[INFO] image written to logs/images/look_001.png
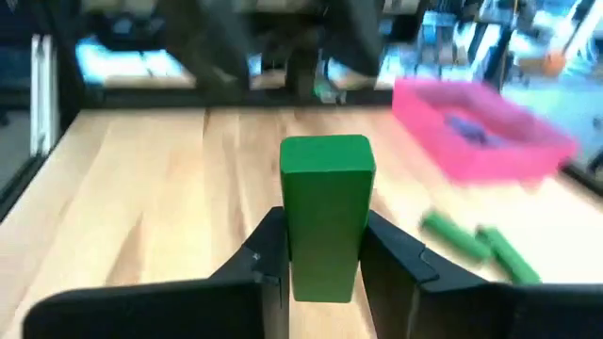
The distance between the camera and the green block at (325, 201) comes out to 80 mm.
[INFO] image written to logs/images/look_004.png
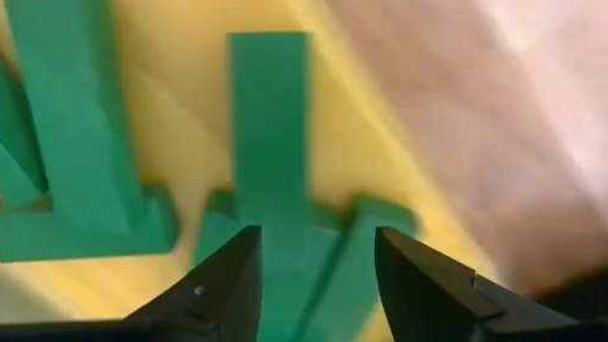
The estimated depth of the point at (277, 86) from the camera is 116 mm.
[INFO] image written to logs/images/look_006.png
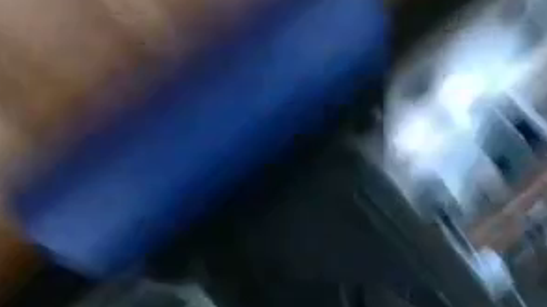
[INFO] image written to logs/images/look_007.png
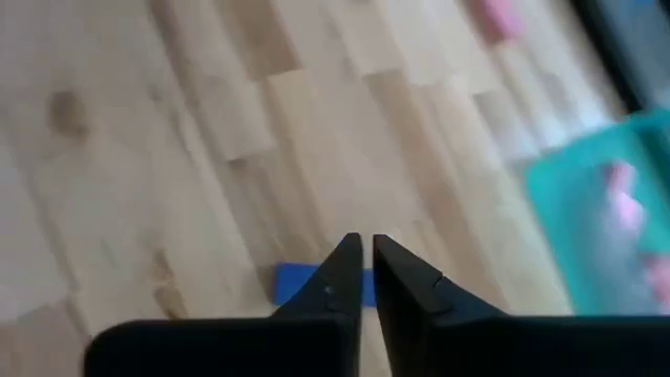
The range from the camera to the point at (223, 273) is 209 mm.
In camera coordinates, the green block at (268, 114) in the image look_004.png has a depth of 119 mm.
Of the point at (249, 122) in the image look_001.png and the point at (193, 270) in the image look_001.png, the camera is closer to the point at (193, 270) in the image look_001.png.
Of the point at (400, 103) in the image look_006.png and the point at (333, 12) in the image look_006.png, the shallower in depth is the point at (333, 12) in the image look_006.png.
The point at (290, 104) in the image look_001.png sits 561 mm from the camera.
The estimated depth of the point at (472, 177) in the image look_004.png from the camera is 149 mm.
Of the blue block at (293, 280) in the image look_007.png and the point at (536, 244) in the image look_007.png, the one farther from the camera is the point at (536, 244) in the image look_007.png.
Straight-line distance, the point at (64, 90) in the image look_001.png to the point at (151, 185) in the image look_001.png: 227 mm.
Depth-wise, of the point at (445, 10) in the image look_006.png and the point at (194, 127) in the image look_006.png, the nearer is the point at (194, 127) in the image look_006.png.
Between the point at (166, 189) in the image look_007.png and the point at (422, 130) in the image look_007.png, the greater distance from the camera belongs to the point at (422, 130) in the image look_007.png.
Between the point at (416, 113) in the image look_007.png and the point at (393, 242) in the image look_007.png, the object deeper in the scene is the point at (416, 113) in the image look_007.png.
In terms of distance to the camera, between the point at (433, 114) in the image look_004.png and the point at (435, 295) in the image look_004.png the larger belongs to the point at (433, 114) in the image look_004.png.
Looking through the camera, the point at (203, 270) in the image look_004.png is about 77 mm away.
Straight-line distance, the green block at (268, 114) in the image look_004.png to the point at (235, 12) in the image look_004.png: 35 mm.
